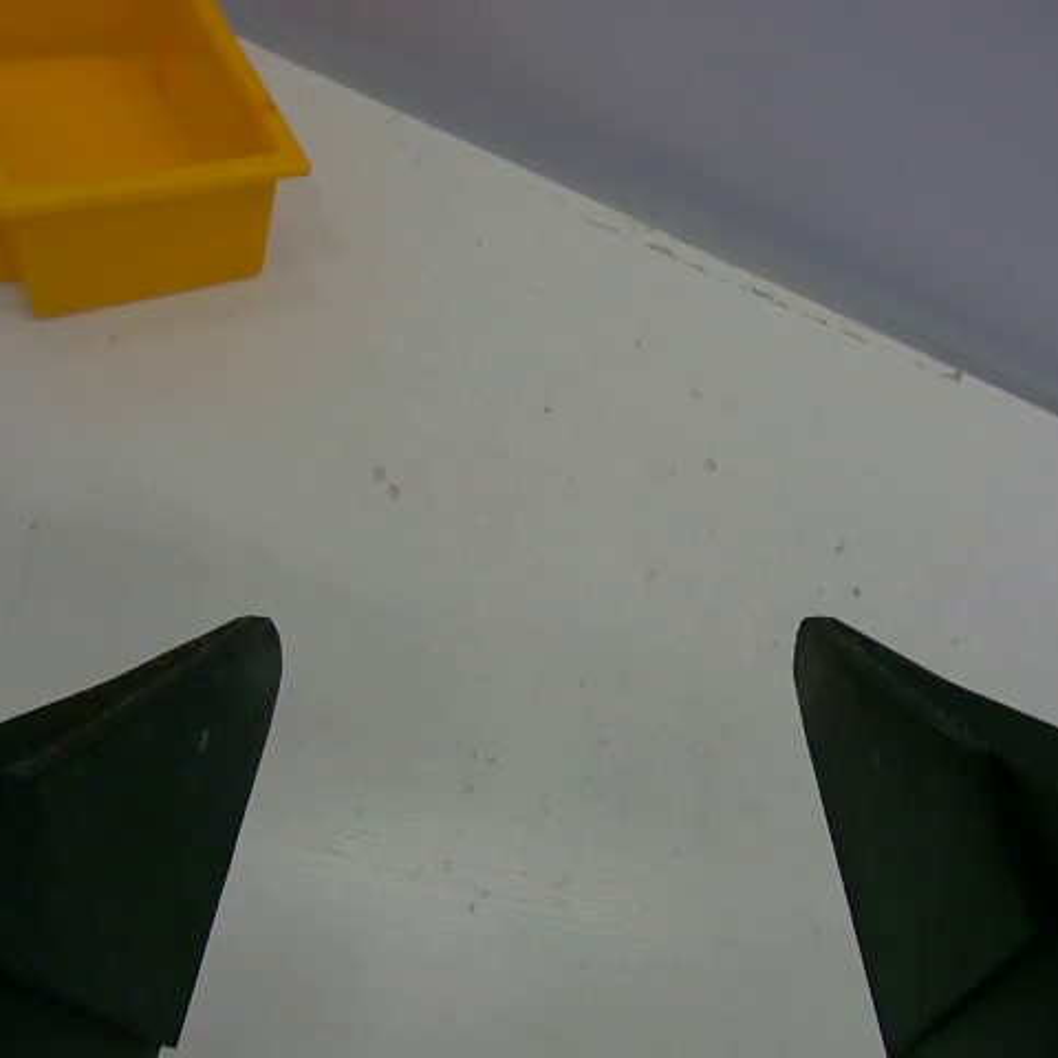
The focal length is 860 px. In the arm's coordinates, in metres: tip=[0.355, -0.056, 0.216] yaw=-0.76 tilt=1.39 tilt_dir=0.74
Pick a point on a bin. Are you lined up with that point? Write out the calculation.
Bin: at (89, 137)
Spot straight below the gripper: (338, 874)
Offset right in the picture ≈ -0.167 m
Offset up in the picture ≈ 0.325 m
Picture right, in the arm's axes = (cos(yaw), sin(yaw)) = (cos(-0.76), sin(-0.76)) = (0.725, -0.689)
Picture up, in the arm's axes = (-sin(yaw), cos(yaw)) = (0.689, 0.725)
Move = offset right · picture right + offset up · picture up = -0.167 · (0.725, -0.689) + 0.325 · (0.689, 0.725) = (0.103, 0.351) m
New position = tip + move = (0.355, -0.056) + (0.103, 0.351) = (0.458, 0.295) m
Distance to move = √(0.103² + 0.351²) = 0.366 m
Lined up (within 0.02 m)? 0.366 ≥ 0.02, so no
